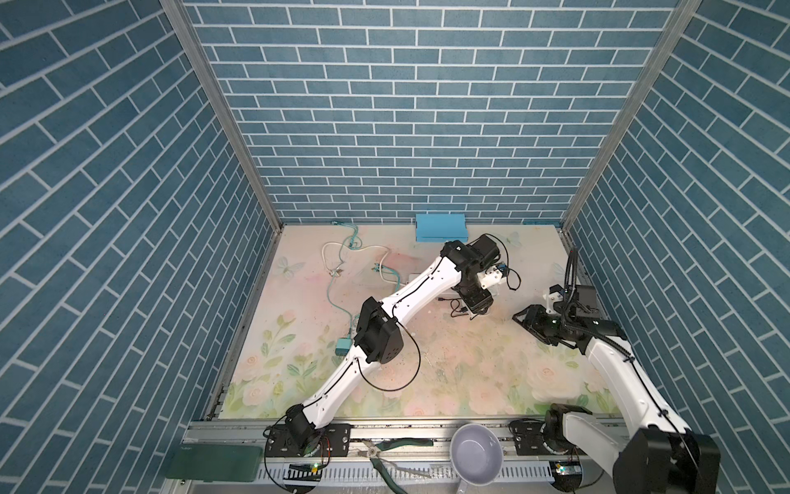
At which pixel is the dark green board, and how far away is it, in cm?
(207, 462), 69.5 cm
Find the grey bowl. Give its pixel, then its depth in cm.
(476, 451), 73.1 cm
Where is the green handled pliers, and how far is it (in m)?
(372, 451), 0.725 m
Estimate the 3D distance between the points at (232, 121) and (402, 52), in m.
0.554
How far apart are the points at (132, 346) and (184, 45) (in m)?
0.724
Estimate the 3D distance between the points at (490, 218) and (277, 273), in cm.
86.2
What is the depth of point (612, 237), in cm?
99.5
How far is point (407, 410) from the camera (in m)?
0.802
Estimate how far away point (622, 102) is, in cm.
90.7
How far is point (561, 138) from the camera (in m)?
0.988
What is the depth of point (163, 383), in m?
0.689
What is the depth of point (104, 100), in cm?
55.5
